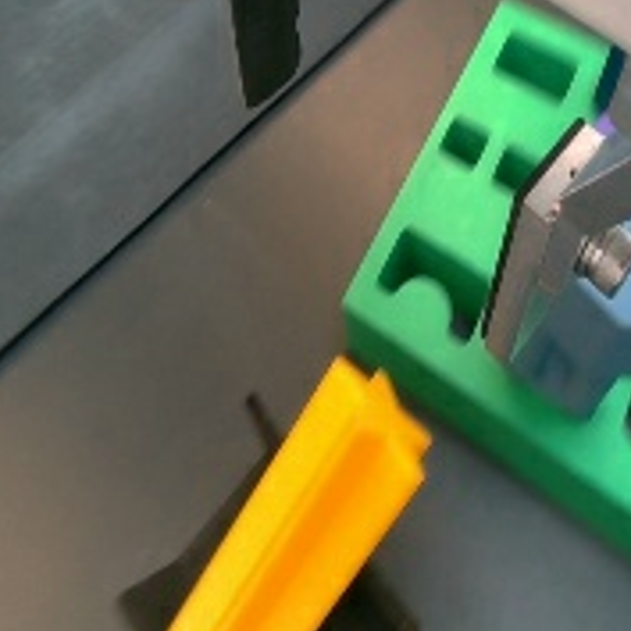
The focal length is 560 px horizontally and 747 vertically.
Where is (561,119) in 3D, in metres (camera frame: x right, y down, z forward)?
(0.167, -0.100, 0.364)

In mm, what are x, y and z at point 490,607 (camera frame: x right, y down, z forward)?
(100, 125, 314)

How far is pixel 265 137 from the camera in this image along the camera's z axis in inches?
17.54

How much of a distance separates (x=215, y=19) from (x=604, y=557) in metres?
0.385

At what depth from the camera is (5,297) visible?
1.287 ft

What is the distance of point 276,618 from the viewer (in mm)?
256

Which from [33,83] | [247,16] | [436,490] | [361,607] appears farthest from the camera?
[33,83]

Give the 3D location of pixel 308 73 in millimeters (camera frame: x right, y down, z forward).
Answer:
(-5, -153, 465)

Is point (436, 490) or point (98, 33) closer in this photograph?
point (436, 490)

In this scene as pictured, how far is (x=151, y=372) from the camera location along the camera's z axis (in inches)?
15.17

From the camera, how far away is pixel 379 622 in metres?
0.304

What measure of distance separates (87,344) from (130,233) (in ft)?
0.222

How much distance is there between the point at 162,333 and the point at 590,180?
0.337 m

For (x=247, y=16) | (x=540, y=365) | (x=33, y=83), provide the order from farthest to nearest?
(x=33, y=83)
(x=540, y=365)
(x=247, y=16)

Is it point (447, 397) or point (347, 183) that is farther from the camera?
point (347, 183)

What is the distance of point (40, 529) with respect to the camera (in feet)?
1.169

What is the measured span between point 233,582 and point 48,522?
155mm

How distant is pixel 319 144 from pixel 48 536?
27.7cm

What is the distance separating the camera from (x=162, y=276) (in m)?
0.411

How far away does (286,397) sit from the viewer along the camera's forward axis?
1.213 feet

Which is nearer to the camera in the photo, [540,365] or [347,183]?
[540,365]

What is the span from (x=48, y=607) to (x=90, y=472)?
62mm

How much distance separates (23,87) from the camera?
0.384 metres
